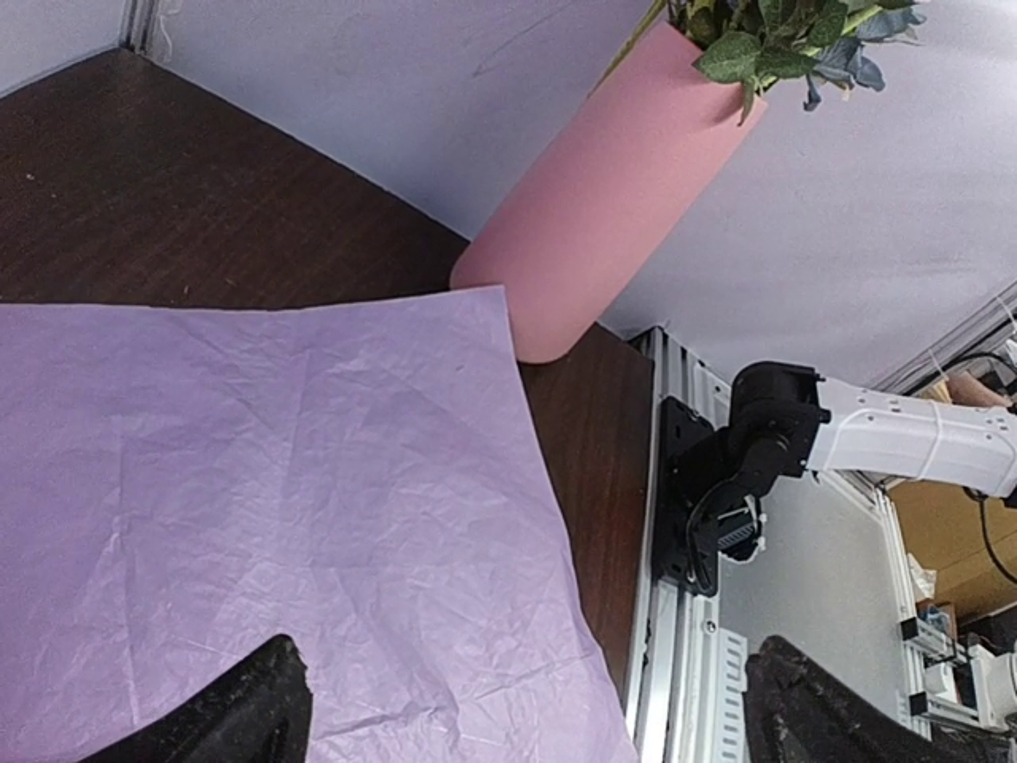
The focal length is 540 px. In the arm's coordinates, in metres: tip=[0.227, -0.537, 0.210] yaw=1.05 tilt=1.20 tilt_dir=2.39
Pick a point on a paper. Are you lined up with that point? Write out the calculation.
Paper: pixel (224, 480)
Spot straight below the gripper: (331, 725)
Gap right in the image: about -0.084 m
Gap up in the image: about 0.113 m
Image right, in the arm's axes = (cos(yaw), sin(yaw)) = (cos(1.05), sin(1.05)) = (0.498, 0.867)
Image up, in the arm's axes = (-sin(yaw), cos(yaw)) = (-0.867, 0.498)
Move = gap right * image right + gap up * image up = -0.084 * (0.498, 0.867) + 0.113 * (-0.867, 0.498) = (-0.140, -0.017) m
Goal = tip + move = (0.227, -0.537) + (-0.140, -0.017) = (0.087, -0.554) m
Distance to move = sqrt((-0.140)^2 + (-0.017)^2) = 0.141 m
Lined up (within 0.02 m)? 0.141 >= 0.02, so no
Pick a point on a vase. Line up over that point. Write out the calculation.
Vase: pixel (647, 142)
Spot straight below the gripper: (331, 725)
Gap right in the image: about 0.068 m
Gap up in the image: about 0.285 m
Image right, in the arm's axes = (cos(yaw), sin(yaw)) = (cos(1.05), sin(1.05)) = (0.498, 0.867)
Image up, in the arm's axes = (-sin(yaw), cos(yaw)) = (-0.867, 0.498)
Move = gap right * image right + gap up * image up = 0.068 * (0.498, 0.867) + 0.285 * (-0.867, 0.498) = (-0.213, 0.201) m
Goal = tip + move = (0.227, -0.537) + (-0.213, 0.201) = (0.014, -0.336) m
Distance to move = sqrt((-0.213)^2 + 0.201^2) = 0.293 m
Lined up before moving (within 0.02 m)? 0.293 >= 0.02, so no
